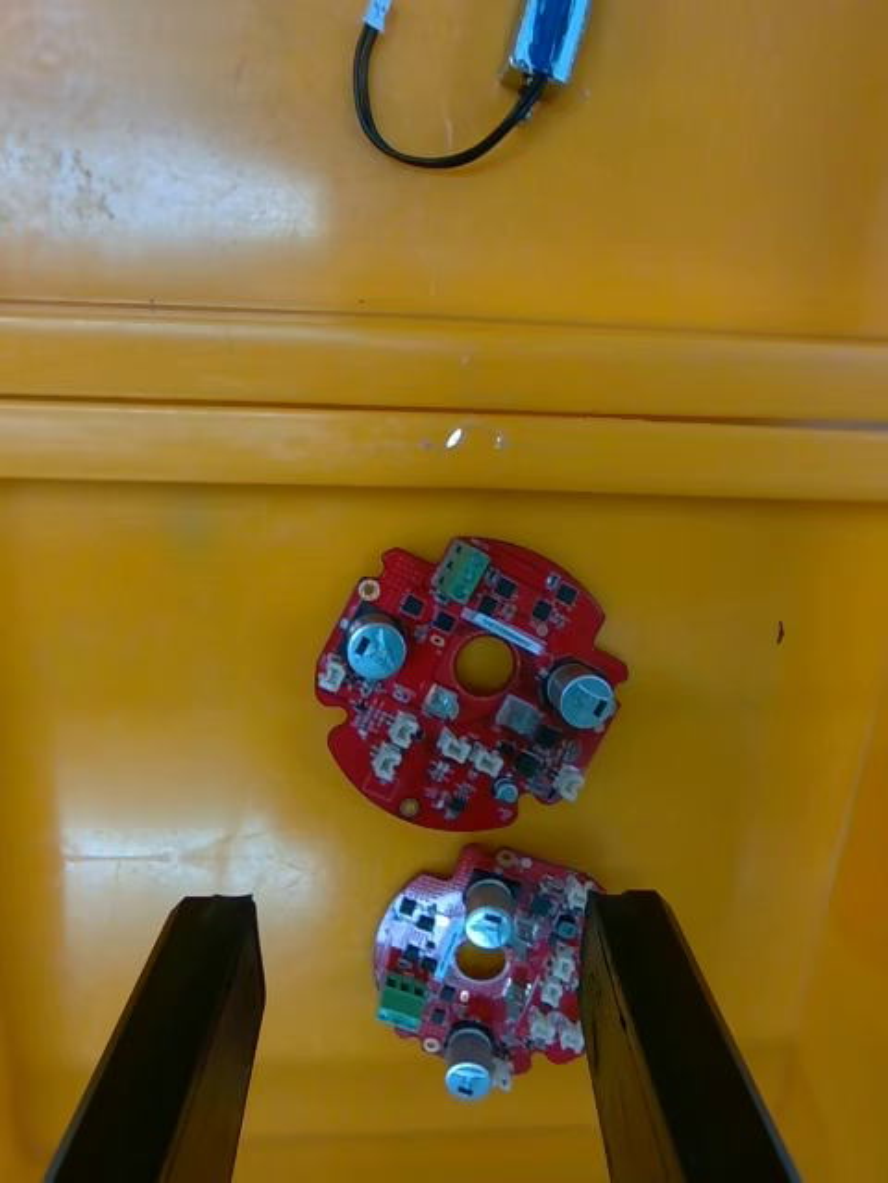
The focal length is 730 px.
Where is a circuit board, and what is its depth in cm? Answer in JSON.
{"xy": [407, 729], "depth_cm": 21.4}
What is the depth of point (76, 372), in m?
0.138
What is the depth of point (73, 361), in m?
0.137
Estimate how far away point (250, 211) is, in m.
0.189
